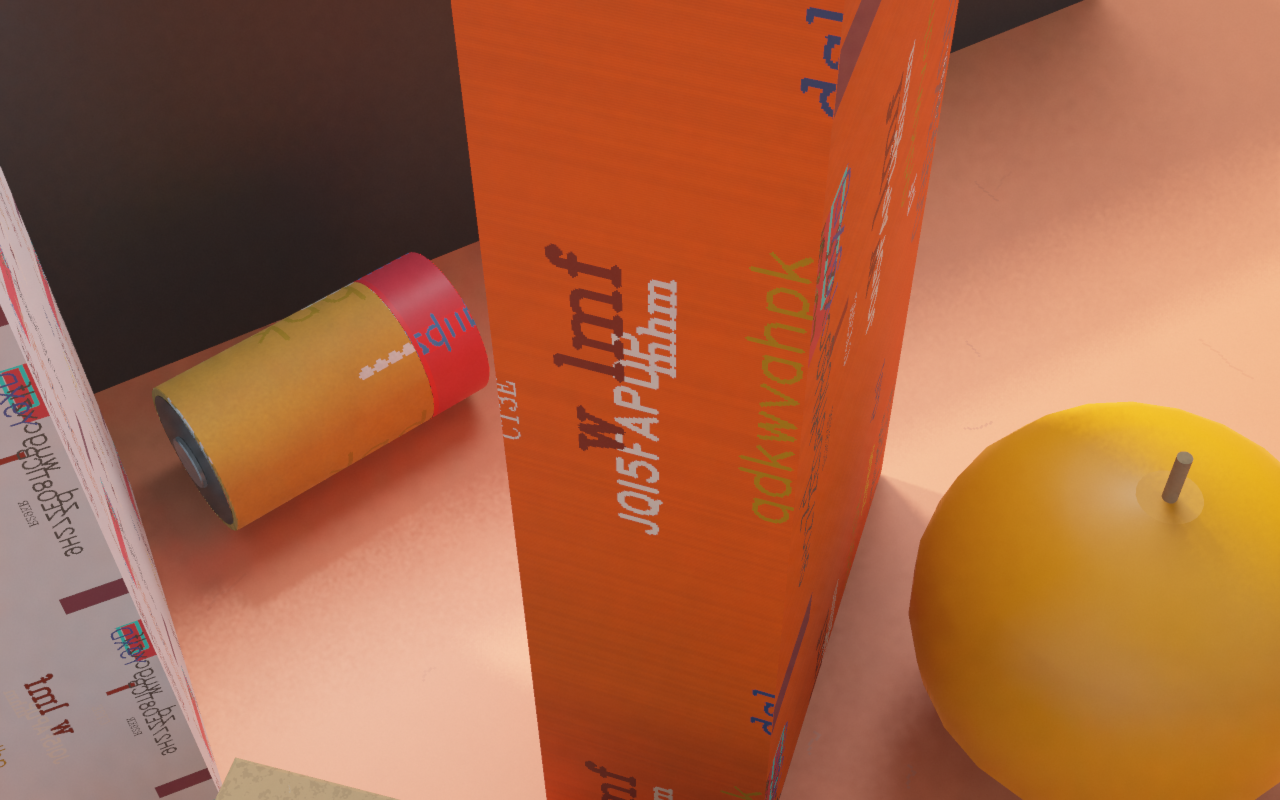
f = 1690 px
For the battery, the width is 3 centimetres.
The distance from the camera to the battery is 33 centimetres.
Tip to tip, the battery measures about 6 centimetres.
